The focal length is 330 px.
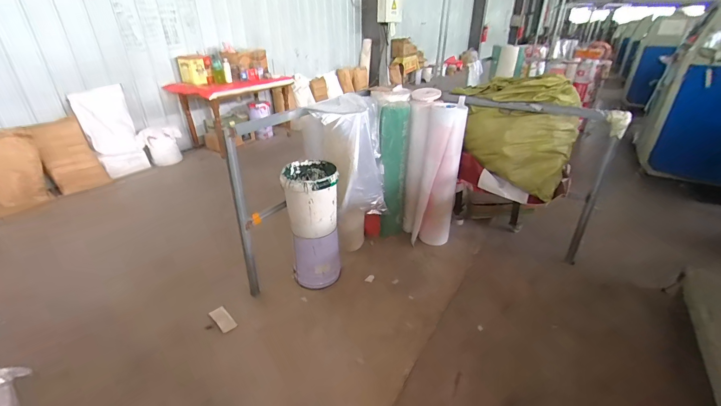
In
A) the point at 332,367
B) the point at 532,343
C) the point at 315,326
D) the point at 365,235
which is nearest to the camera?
the point at 532,343

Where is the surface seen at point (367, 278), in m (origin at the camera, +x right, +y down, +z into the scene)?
(0.043, 0.458, 2.007)

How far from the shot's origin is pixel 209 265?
75.93 inches

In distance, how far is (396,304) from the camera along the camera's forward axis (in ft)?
5.874

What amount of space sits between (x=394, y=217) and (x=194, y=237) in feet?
4.125

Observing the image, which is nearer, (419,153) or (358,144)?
(358,144)

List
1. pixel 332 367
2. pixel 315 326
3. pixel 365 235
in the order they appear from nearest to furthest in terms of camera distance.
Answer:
pixel 332 367 < pixel 315 326 < pixel 365 235

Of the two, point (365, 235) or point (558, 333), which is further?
point (365, 235)

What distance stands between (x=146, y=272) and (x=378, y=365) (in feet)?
4.544

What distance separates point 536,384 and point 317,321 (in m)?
1.099

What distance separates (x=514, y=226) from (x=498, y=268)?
1.039 ft

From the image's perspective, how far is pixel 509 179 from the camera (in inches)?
77.29

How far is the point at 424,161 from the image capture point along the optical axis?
77.87 inches

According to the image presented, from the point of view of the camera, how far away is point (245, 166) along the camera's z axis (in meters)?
2.027

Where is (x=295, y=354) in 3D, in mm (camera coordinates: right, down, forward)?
(-350, 820, 1798)

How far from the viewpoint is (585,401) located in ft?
4.410

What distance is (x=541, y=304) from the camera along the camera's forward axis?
1602 millimetres

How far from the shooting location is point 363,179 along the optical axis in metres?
1.951

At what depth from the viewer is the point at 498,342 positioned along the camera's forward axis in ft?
5.067

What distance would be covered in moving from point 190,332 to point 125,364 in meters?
0.316

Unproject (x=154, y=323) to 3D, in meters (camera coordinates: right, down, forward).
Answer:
(-1.113, 0.650, 1.792)

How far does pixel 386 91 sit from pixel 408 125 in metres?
0.308

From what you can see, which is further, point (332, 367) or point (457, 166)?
point (457, 166)
